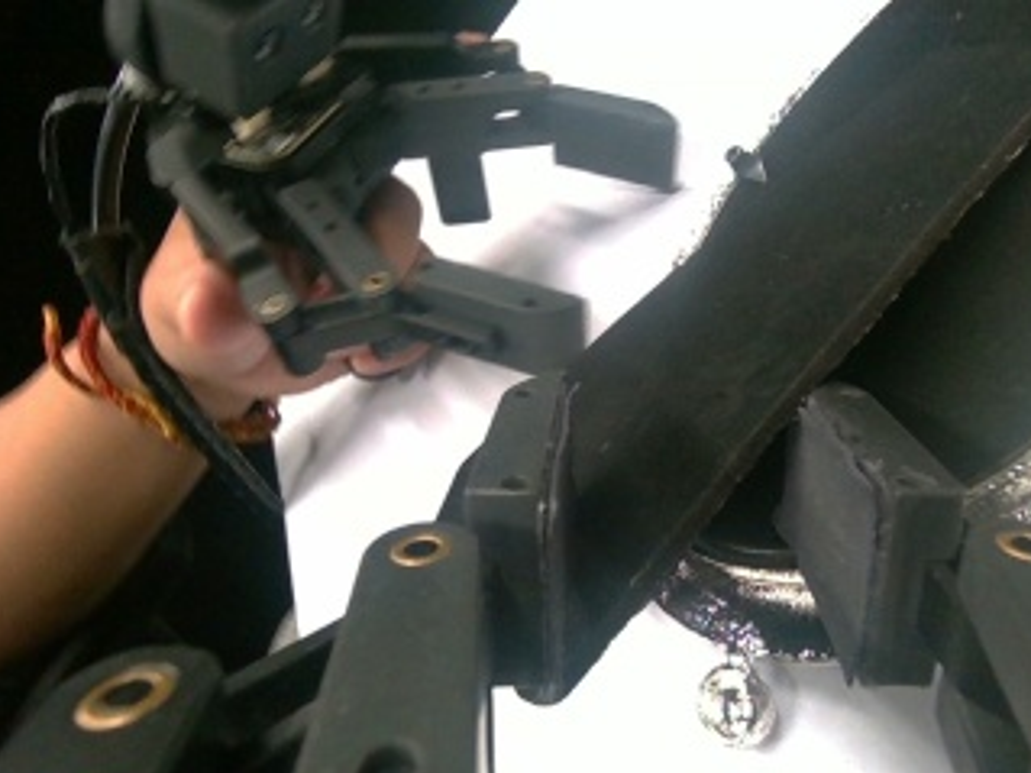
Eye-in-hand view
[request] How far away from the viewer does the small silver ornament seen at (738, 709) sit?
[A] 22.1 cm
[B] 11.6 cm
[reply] [B]
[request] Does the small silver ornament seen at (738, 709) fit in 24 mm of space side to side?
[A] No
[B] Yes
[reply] [B]
